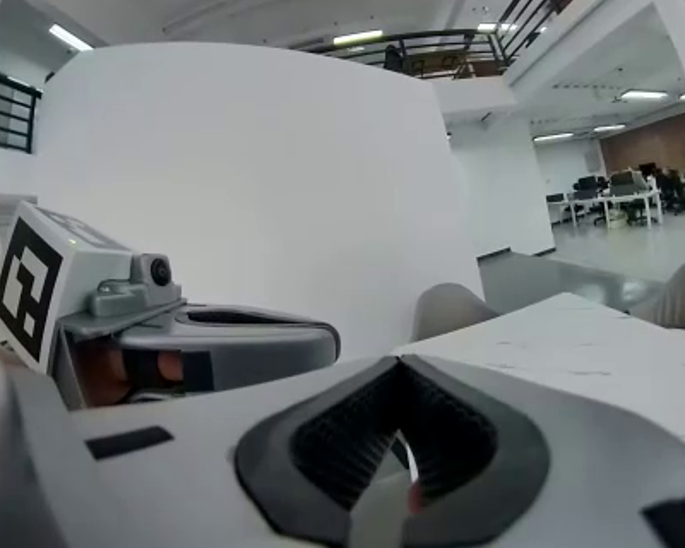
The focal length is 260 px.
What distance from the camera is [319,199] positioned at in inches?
58.97

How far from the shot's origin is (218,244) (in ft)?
5.01

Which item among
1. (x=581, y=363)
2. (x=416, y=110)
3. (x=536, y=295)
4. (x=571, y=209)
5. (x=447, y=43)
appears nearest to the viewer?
(x=581, y=363)

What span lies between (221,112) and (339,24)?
578.1cm

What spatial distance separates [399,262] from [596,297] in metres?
2.07

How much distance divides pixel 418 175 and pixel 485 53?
332.5cm

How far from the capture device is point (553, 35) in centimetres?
136.0

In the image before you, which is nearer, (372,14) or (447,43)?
(447,43)

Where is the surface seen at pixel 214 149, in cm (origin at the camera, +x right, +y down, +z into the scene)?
(-83.0, -74.5, 148.0)

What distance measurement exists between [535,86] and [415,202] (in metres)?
2.66

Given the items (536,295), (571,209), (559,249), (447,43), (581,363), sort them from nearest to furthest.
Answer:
(581,363), (536,295), (447,43), (559,249), (571,209)

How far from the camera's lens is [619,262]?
7.649 feet

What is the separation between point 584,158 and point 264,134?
7524 mm

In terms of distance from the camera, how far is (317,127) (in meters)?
1.46

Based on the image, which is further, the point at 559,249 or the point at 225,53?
the point at 559,249

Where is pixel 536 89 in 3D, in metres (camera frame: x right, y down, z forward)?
(2.306, -2.224, 2.087)

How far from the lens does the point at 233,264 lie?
1539 mm

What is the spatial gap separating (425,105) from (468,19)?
6040mm

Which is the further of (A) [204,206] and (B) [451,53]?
(B) [451,53]

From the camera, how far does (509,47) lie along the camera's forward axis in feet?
8.00

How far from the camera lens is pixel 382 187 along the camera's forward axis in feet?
4.87

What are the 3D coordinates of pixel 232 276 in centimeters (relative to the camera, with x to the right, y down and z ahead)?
(-66.0, 2.5, 154.6)

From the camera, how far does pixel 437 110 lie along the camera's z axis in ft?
4.70
